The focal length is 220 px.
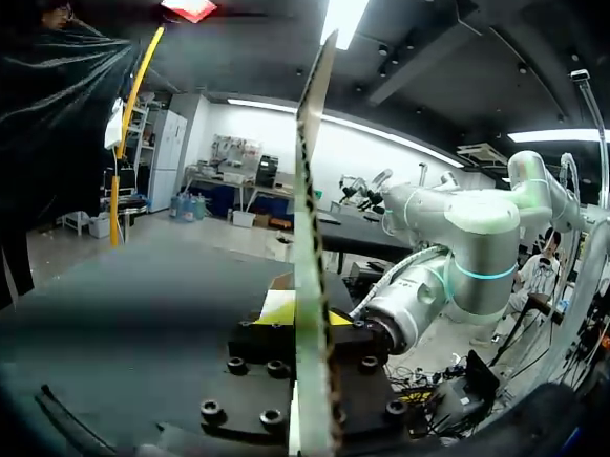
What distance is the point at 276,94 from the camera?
4140 mm

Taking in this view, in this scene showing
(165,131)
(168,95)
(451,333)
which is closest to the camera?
(451,333)

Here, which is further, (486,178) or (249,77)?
(486,178)

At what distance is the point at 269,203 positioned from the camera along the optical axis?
4.43 meters

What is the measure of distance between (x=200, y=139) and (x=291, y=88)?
2346 mm

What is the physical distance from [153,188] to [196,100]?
218.7 centimetres

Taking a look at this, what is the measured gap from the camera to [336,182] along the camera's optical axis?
4.61 metres

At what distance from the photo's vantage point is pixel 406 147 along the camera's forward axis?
467.5 centimetres

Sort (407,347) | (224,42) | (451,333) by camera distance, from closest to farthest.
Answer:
(407,347) < (451,333) < (224,42)

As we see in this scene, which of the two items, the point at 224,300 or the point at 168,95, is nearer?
the point at 224,300

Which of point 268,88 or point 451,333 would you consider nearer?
point 451,333

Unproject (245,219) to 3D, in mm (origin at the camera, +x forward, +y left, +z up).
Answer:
(4020, 1110, 164)

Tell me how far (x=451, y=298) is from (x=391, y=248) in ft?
3.66

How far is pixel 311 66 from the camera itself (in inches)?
130.31

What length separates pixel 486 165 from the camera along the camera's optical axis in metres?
3.93

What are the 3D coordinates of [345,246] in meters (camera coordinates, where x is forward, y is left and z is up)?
(1.298, -0.242, -0.109)

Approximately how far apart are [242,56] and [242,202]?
116.10 inches

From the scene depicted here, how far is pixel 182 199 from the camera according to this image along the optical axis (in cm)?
330.5

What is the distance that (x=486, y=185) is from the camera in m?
4.48

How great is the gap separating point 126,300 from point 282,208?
4.20 metres

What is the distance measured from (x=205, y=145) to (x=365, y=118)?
11.856 feet

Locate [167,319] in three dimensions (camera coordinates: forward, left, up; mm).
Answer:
(305, 235, -158)

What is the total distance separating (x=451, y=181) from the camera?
3.981 ft
